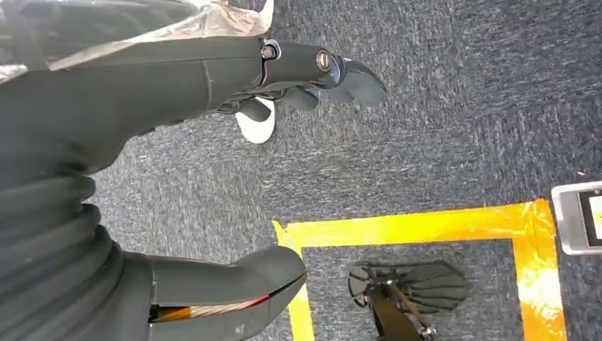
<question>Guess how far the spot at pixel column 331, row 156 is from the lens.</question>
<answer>68.2 cm</answer>
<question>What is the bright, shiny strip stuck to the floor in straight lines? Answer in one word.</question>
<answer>Tape</answer>
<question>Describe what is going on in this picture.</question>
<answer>A dark robotic hand with its thumb and fingers spread reaches over a carpeted floor, partly covering a white object. Below and to the right, strips of tape mark out an area with a dark, ribbed object inside it. A silver-edged device is partly visible at the right edge.</answer>
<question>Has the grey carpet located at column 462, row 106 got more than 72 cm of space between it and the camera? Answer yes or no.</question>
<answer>No</answer>
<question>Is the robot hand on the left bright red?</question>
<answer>No, the robot hand on the left is dark grey or black.</answer>
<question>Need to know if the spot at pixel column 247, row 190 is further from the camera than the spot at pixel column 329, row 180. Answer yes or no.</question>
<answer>Yes</answer>
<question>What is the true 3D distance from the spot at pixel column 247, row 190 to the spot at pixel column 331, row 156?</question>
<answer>25.3 cm</answer>
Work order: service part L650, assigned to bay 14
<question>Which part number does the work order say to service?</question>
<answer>Part L650</answer>
